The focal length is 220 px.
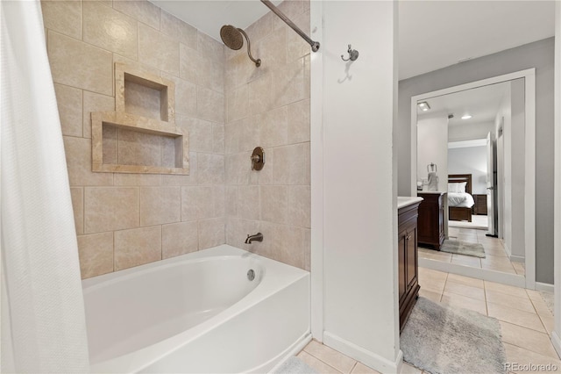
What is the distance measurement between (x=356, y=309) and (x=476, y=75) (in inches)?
109

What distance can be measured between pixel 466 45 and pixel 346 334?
9.31 feet

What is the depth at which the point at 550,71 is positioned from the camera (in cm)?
201

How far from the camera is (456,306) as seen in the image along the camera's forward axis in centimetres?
176

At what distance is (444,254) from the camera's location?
98.0 inches

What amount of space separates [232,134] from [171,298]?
1.37m

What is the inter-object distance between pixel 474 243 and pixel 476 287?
54cm

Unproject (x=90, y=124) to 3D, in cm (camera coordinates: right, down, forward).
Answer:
(-116, -38, 133)

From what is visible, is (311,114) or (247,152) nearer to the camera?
(311,114)

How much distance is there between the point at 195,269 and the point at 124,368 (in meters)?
0.94

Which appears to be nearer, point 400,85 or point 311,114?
point 311,114

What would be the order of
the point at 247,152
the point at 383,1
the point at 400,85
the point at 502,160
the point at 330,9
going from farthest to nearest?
the point at 400,85 → the point at 502,160 → the point at 247,152 → the point at 330,9 → the point at 383,1

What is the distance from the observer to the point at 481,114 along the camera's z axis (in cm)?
232

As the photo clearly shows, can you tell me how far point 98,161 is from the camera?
135cm

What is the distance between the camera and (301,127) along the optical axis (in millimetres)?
1496

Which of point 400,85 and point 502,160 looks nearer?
point 502,160

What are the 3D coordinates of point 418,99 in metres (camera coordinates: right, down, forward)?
(1.71, -1.08, 2.71)

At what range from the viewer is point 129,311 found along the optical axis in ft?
4.38

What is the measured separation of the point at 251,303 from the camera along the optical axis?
1086 mm

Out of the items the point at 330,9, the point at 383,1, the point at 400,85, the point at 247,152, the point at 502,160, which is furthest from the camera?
the point at 400,85

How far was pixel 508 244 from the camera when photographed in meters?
2.23

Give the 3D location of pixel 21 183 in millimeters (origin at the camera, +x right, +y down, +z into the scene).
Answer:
(-619, -7, 523)

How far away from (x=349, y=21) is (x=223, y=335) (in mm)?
1745
